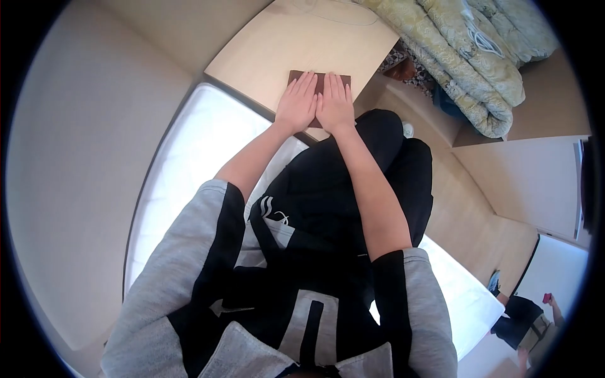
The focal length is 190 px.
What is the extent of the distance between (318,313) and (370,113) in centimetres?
41.8

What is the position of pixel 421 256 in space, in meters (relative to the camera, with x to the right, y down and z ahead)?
(0.151, 0.090, 0.198)

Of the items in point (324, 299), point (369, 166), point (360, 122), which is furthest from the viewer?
point (360, 122)

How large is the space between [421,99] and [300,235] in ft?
3.30

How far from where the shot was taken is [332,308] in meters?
0.20

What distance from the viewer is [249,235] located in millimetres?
377

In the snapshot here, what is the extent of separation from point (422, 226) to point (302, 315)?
15.73 inches

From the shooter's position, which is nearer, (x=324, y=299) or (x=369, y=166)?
(x=324, y=299)

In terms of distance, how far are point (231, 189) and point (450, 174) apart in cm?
124.0

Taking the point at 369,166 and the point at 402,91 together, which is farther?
the point at 402,91

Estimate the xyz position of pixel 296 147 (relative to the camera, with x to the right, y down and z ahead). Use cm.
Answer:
(-1.0, -8.9, 45.3)

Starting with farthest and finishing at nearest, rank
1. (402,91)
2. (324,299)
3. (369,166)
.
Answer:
(402,91) > (369,166) > (324,299)

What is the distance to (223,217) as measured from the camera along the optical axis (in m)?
0.21

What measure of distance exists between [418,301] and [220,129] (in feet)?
1.70

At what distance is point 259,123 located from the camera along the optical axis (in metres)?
0.45

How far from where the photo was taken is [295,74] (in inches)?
16.71

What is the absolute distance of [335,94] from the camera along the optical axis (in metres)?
0.41

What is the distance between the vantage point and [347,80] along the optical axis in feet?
1.37

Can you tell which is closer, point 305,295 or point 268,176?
point 305,295

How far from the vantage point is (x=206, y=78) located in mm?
454

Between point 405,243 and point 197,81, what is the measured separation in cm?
62.5

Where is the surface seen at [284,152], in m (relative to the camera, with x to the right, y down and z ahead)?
(-0.040, -0.079, 0.463)

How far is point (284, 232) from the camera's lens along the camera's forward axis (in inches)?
13.88
